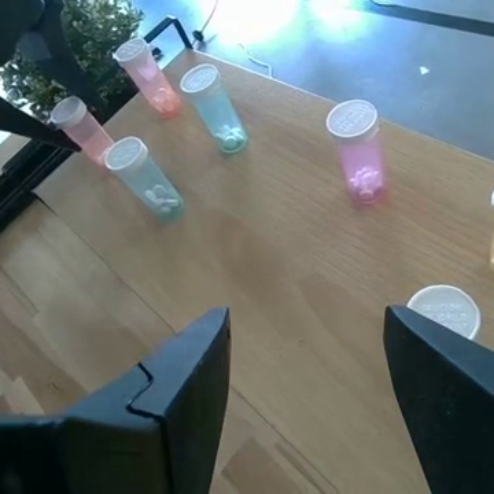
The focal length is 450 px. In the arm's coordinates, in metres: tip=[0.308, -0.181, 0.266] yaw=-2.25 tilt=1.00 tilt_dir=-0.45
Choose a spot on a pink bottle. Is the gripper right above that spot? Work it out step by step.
Pink bottle: at (353, 117)
Where the gripper would land: (384, 430)
Gap right in the image ≈ 0.011 m (as if seen from straight overhead; perspective puts the point's pixel left of the landing spot)
Gap up in the image ≈ 0.139 m
Image right, in the arm's axes = (cos(yaw), sin(yaw)) = (cos(-2.25), sin(-2.25)) = (-0.628, -0.778)
Image up, in the arm's axes = (-sin(yaw), cos(yaw)) = (0.778, -0.628)
Move = gap right * image right + gap up * image up = 0.011 * (-0.628, -0.778) + 0.139 * (0.778, -0.628) = (0.101, -0.096) m
Target = tip + move = (0.308, -0.181) + (0.101, -0.096) = (0.409, -0.277) m
Distance to move = sqrt(0.101^2 + (-0.096)^2) = 0.139 m
Lined up (within 0.02 m)? 0.139 >= 0.02, so no
